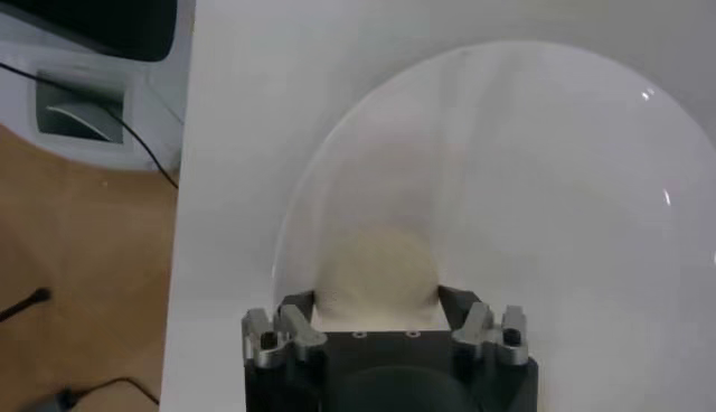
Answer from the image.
the point at (577, 147) distance from viewpoint: 24.6 cm
depth reading for the point at (354, 40): 24.8 cm
distance between the point at (477, 195) and the point at (354, 40): 13.3 cm
sensor-to-point at (477, 195) distance: 24.9 cm
the point at (293, 371) ↔ the point at (101, 281) distance: 110.0 cm
farther object (the point at (101, 281) | the point at (293, 371)): the point at (101, 281)
direct distance the point at (577, 147)–the point at (234, 103): 23.2 cm
